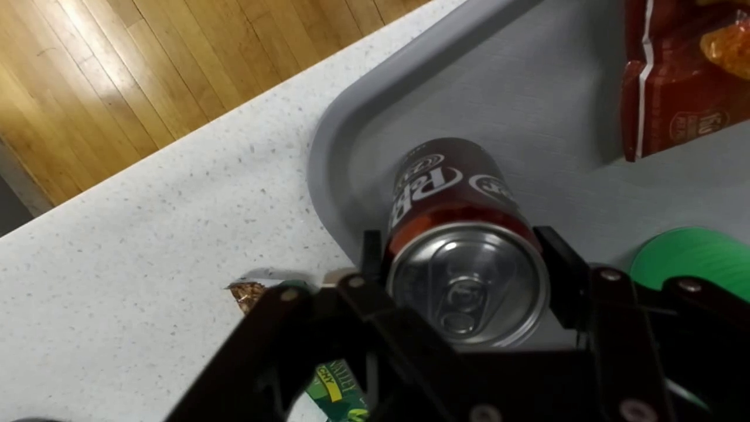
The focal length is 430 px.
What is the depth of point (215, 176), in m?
0.251
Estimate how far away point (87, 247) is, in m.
0.279
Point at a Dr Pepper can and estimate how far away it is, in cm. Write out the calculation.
Position in the image: (467, 273)
Edge pixels: (387, 244), (536, 241)
Span in the image = sqrt((536 - 387)^2 + (244 - 241)^2) = 149 px
True span: about 5.0 cm
Depth = focal length * true span / span in the image = 430 * 5.0 / 149 = 14.4 cm
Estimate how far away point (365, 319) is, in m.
0.101
